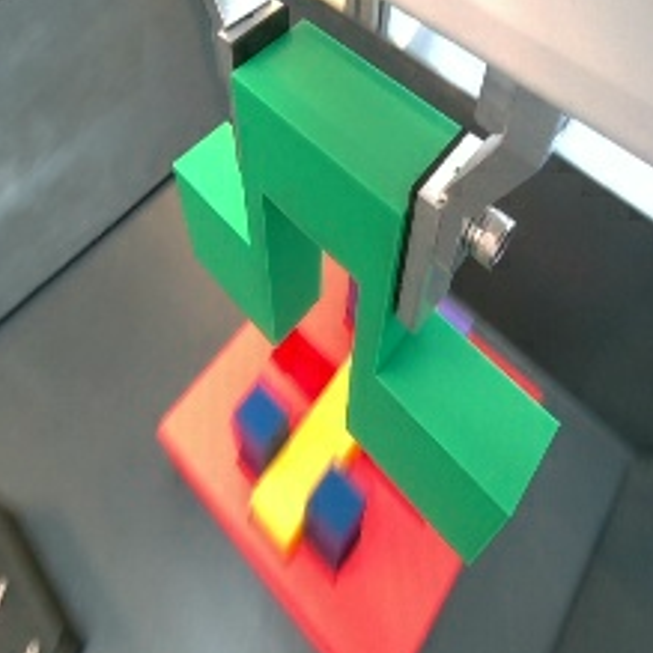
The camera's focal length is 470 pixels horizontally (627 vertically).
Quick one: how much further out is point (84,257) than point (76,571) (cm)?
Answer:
13.3 cm.
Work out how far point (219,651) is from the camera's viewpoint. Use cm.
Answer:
36.0 cm.
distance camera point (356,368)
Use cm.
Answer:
15.8 cm.
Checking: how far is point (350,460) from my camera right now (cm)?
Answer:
36.0 cm.
